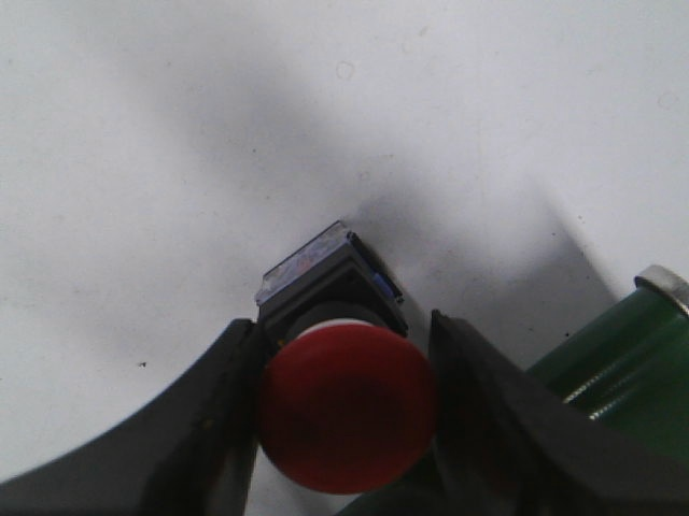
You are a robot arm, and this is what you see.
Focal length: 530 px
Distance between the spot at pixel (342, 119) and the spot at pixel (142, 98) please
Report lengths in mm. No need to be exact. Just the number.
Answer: 61
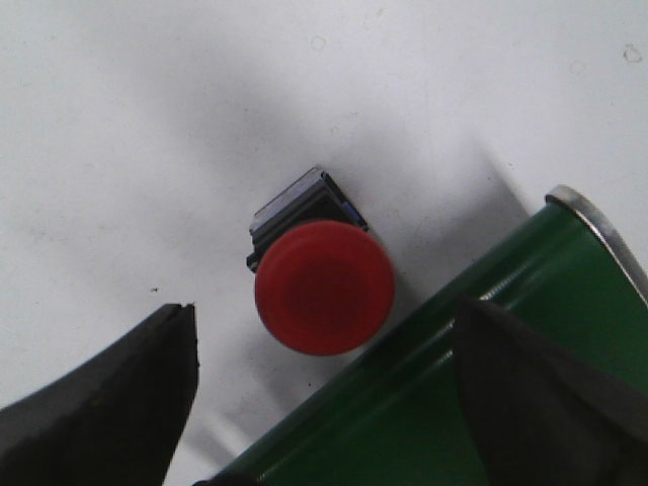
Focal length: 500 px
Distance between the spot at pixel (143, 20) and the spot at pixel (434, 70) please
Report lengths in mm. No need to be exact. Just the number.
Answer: 112
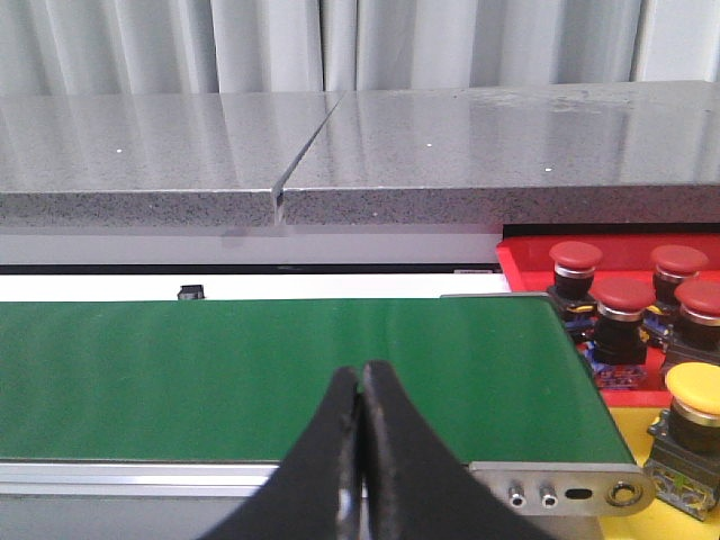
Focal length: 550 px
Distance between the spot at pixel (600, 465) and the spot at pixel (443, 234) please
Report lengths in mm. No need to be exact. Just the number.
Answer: 332
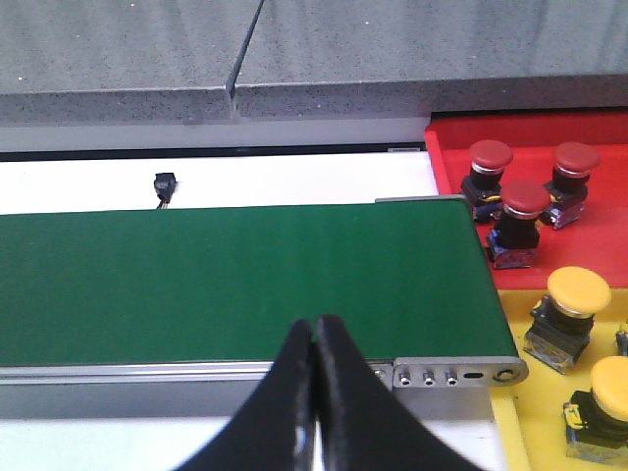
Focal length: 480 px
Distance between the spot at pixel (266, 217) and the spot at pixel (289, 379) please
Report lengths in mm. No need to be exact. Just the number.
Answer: 320
